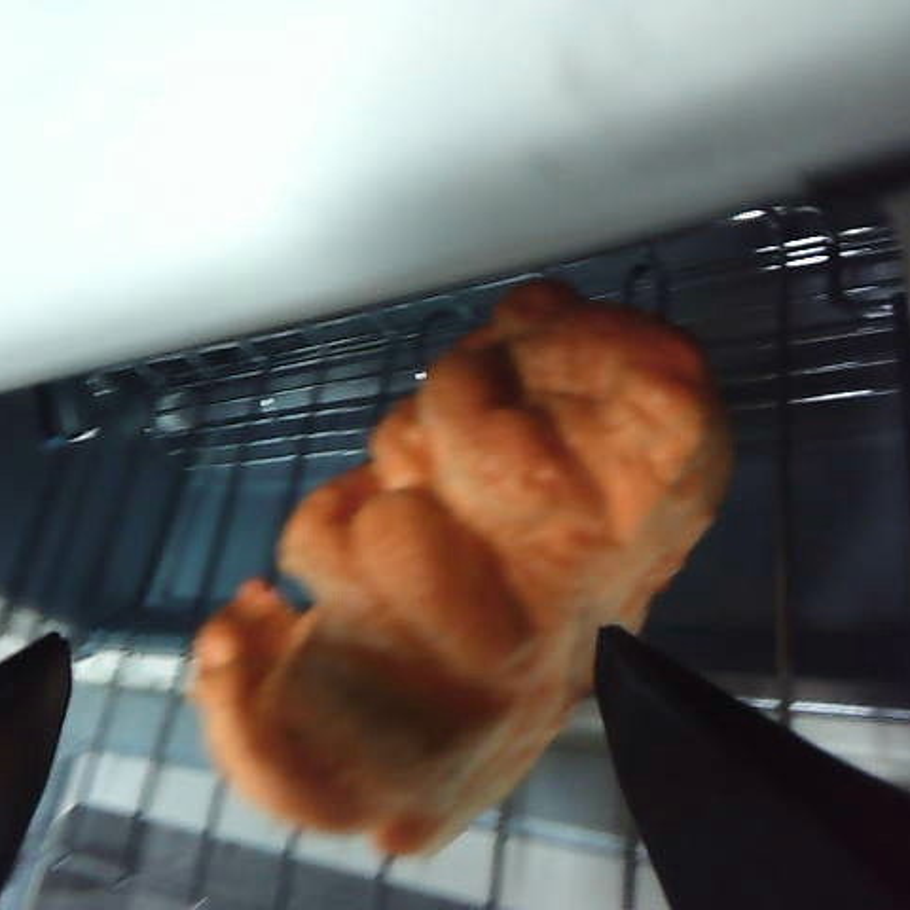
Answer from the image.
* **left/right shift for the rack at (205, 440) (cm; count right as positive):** -4.8
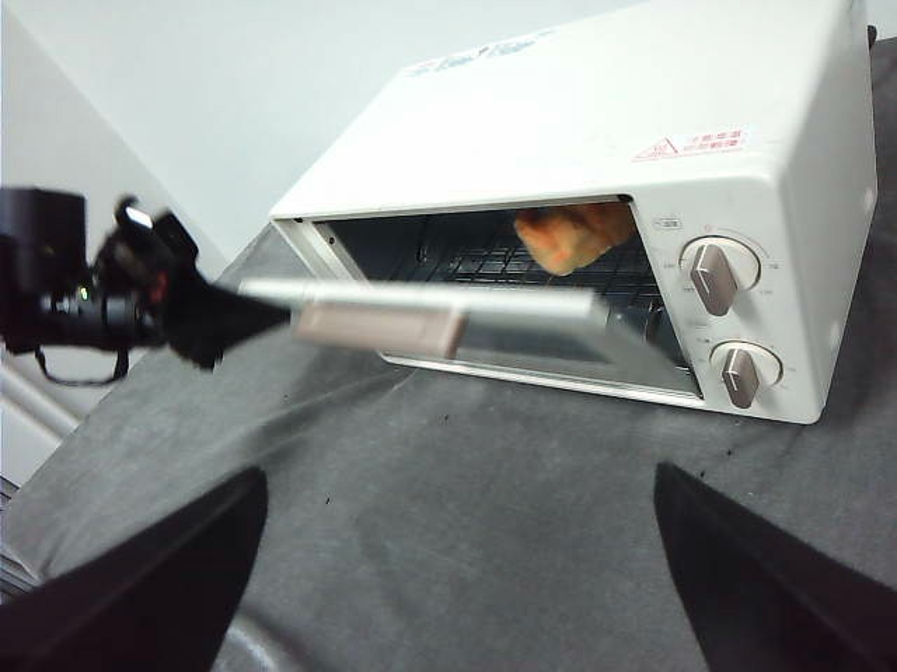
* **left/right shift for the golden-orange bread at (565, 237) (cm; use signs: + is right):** 6.3
